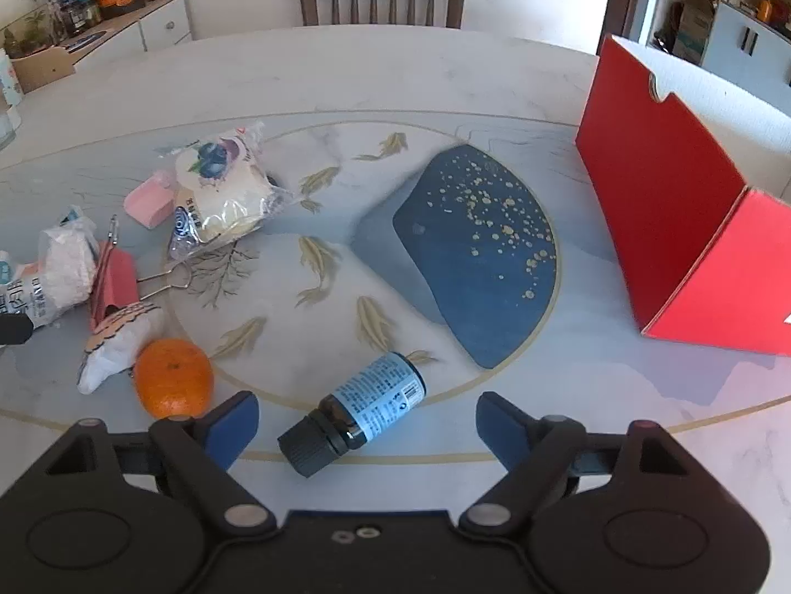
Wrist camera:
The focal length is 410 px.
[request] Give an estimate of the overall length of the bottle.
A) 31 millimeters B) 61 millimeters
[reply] B)
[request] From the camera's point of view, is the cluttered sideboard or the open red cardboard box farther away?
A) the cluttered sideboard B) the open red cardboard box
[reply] A)
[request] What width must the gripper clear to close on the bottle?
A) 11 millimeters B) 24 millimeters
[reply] B)
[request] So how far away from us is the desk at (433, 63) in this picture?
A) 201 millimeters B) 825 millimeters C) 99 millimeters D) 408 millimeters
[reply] D)
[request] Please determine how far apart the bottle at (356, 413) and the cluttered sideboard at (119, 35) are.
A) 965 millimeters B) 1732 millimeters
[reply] A)
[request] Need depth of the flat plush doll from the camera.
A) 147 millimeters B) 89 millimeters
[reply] A)
